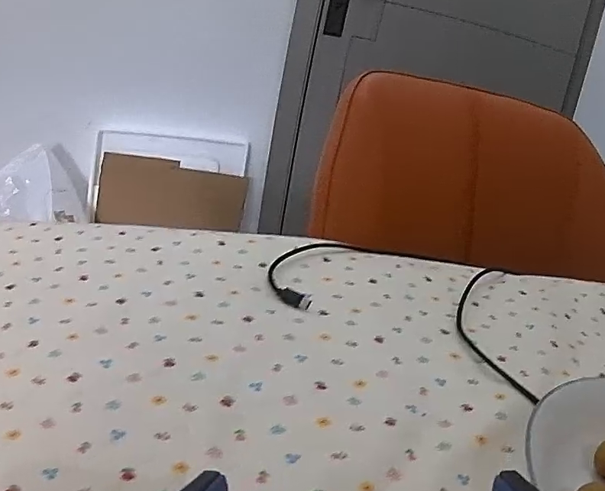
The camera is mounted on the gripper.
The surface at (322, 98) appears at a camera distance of 1.65 m.
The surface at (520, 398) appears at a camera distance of 0.34 m.
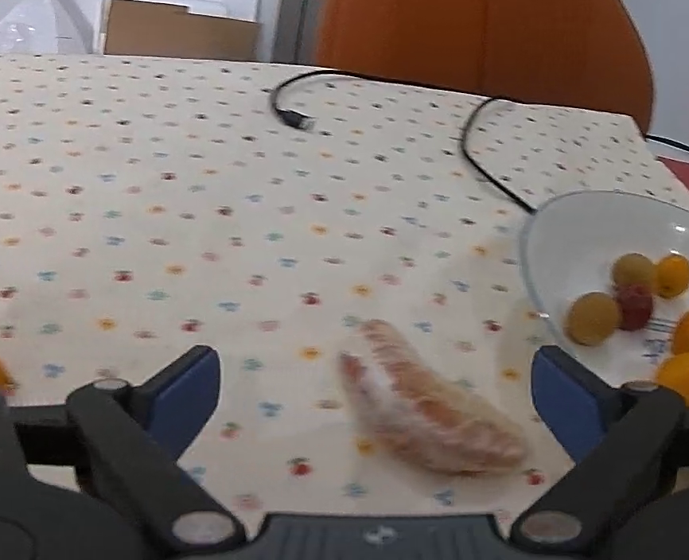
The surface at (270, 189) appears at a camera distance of 0.34 m.
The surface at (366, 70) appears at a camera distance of 0.55 m.
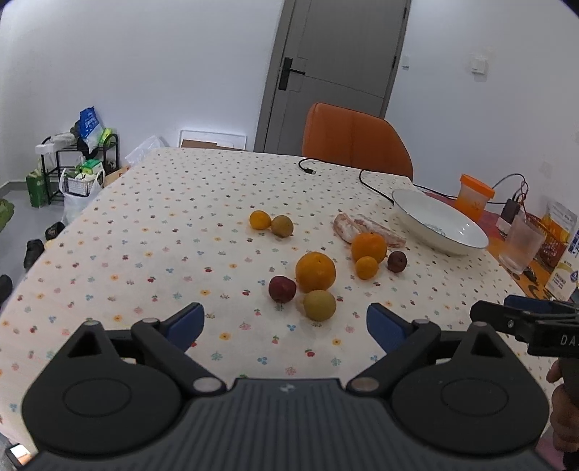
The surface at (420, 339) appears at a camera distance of 0.08 m.
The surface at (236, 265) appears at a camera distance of 0.27 m.
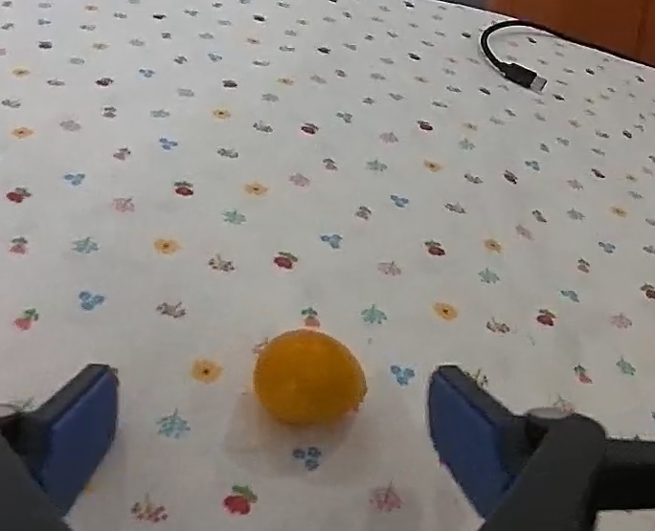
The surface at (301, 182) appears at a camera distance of 0.26 m.
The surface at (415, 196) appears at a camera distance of 0.28 m.
